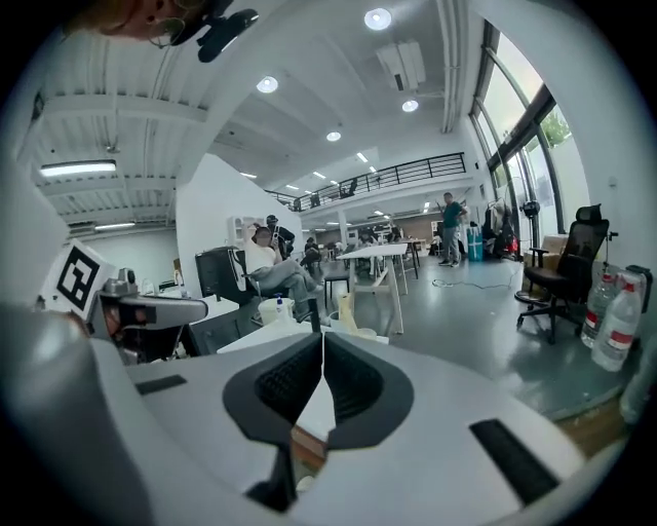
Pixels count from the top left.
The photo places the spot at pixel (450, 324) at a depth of 1.18 m.
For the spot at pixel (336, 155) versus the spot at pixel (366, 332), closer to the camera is the spot at pixel (366, 332).
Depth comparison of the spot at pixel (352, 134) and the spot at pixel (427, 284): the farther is the spot at pixel (352, 134).
